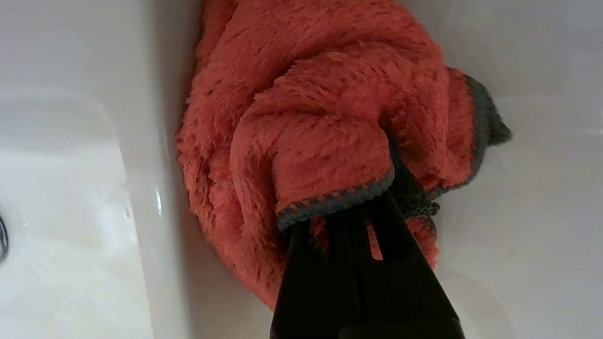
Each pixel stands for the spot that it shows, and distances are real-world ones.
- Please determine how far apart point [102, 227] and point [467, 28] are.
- Roughly 10.0 inches in a straight line.
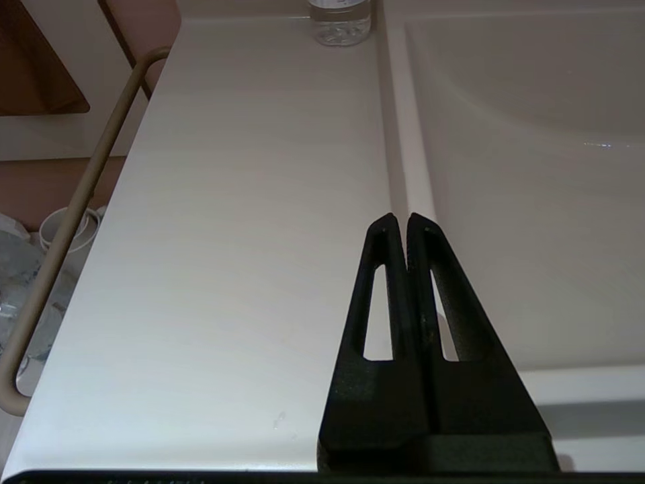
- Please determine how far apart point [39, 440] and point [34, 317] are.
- Roughly 4.0 inches in a straight line.
